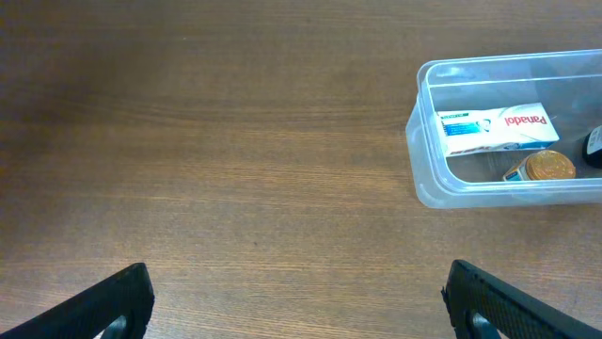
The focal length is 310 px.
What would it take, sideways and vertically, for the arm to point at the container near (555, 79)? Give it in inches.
10.5in right; 0.7in up.
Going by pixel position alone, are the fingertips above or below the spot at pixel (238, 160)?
Below.
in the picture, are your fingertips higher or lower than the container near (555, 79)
Lower.
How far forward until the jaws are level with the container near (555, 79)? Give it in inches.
10.1in.
